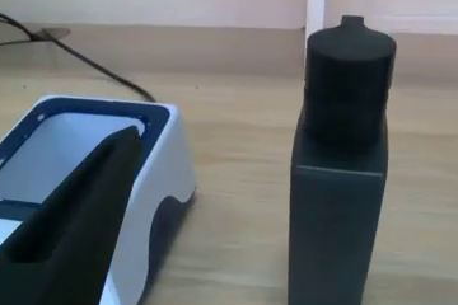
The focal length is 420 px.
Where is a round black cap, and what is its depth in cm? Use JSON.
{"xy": [349, 81], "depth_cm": 13.1}
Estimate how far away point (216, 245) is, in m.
0.258
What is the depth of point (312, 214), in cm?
15.2
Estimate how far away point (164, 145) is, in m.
0.229
